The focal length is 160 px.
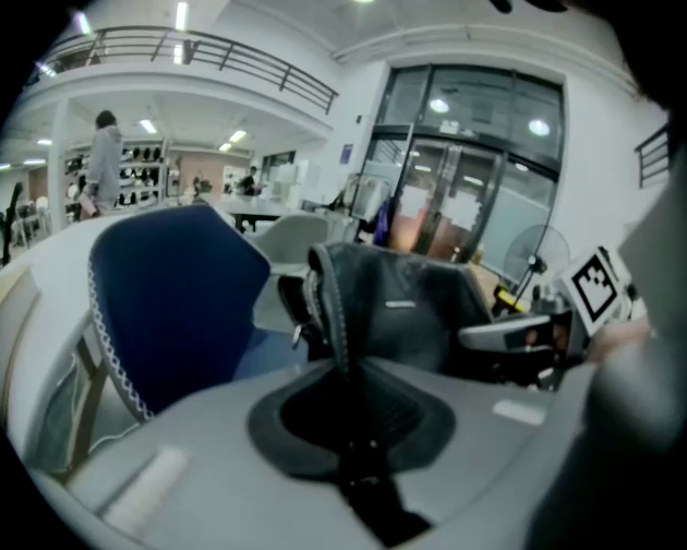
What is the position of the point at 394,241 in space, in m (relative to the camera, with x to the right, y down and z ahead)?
(0.965, -0.638, 3.028)

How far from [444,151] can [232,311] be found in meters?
3.50

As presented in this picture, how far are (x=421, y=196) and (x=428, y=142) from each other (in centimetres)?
107.0

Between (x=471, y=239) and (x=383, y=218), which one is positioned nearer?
(x=471, y=239)

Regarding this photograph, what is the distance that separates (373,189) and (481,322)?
3228 mm

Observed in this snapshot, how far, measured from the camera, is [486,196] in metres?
1.92

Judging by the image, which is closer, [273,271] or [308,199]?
[273,271]

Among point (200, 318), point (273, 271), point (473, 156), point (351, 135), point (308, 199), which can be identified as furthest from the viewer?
point (308, 199)

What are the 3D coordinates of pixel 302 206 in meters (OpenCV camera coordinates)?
(-0.956, -1.598, 3.638)

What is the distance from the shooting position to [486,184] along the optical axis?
1.88 m

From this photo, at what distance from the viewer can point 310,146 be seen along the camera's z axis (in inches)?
150.12

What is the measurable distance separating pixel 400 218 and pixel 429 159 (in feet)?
3.94

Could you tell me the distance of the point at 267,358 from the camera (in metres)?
0.42

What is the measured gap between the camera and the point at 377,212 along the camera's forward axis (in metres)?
2.78

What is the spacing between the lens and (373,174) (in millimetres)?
3075

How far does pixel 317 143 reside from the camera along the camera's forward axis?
359.9 centimetres

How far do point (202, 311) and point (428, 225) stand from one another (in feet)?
10.02

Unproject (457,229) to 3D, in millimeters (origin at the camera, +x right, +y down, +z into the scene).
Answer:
(1843, -743, 2308)

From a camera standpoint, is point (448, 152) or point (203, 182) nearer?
point (448, 152)

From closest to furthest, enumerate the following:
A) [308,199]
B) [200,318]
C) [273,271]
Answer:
[200,318]
[273,271]
[308,199]

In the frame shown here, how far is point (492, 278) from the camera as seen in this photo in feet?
6.18

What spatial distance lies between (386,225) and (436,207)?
92.0cm

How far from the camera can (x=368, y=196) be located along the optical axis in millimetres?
3137
